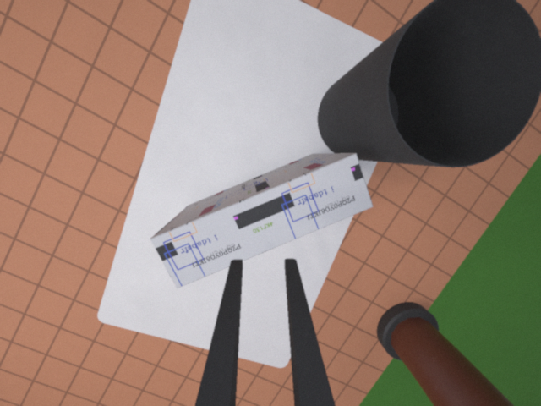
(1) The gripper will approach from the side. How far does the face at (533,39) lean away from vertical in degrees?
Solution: 1
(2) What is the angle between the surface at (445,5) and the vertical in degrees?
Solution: 0
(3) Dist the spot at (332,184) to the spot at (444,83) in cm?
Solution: 16
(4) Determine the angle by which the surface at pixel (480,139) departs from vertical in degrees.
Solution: 0
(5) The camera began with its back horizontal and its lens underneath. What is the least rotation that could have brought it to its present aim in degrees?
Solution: 12
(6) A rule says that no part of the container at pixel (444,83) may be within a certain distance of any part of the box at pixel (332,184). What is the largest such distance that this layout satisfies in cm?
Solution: 2
